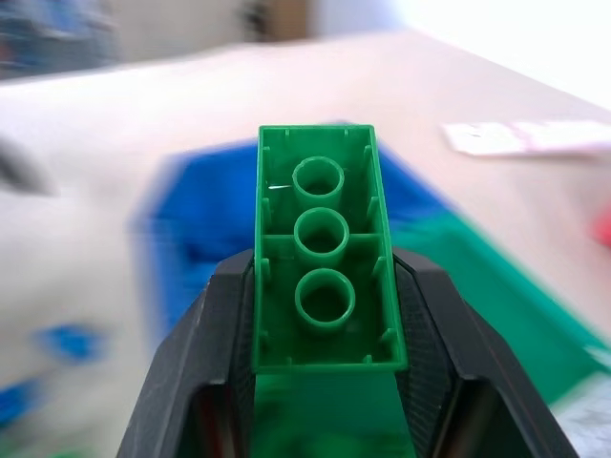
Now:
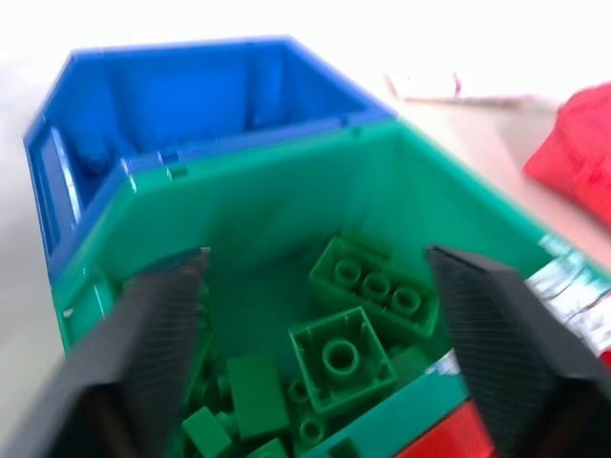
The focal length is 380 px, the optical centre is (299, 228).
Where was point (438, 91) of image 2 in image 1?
[496, 144]
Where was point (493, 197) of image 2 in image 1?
[539, 295]
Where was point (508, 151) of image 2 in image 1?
[571, 208]
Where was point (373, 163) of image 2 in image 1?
[426, 252]
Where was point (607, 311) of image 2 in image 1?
out of view
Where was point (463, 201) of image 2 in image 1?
[511, 296]
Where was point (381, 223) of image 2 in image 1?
hidden
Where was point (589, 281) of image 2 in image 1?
out of view
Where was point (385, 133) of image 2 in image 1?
[436, 227]
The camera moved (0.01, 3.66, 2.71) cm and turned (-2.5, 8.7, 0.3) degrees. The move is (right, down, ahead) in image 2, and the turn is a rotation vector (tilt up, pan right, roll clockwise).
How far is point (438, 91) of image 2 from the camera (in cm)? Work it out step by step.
Match in image 1: (496, 144)
Lens distortion: small
With the camera's turn undone = (496, 144) rotated by (2.5, -8.7, -0.3) degrees = (429, 131)
Shift in y = 131 - 91 = 40 px
Pixels from centre = 131 - 228 = -97 px
Depth = (focal length * move down - pixels from centre * move ahead) / shift = (380 * 3.66 - (-97) * 2.71) / 40 = (1390.8 - (-262.87)) / 40 = 1653.67 / 40 = 41.3 cm
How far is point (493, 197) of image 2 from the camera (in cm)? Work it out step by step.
Match in image 1: (539, 295)
Lens distortion: small
With the camera's turn undone = (539, 295) rotated by (2.5, -8.7, -0.3) degrees = (464, 272)
Shift in y = 272 - 197 = 75 px
Pixels from centre = 272 - 228 = 44 px
Depth = (focal length * move down - pixels from centre * move ahead) / shift = (380 * 3.66 - 44 * 2.71) / 75 = (1390.8 - 119.24) / 75 = 1271.56 / 75 = 17.0 cm
